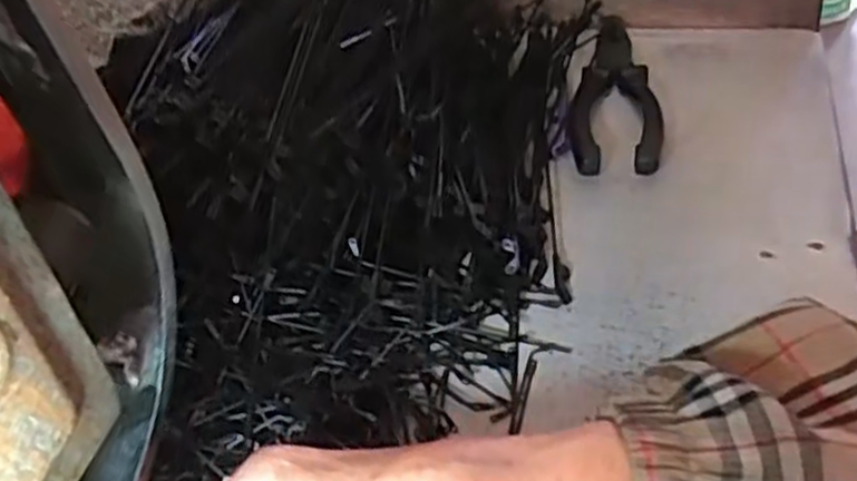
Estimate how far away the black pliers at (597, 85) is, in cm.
51.9
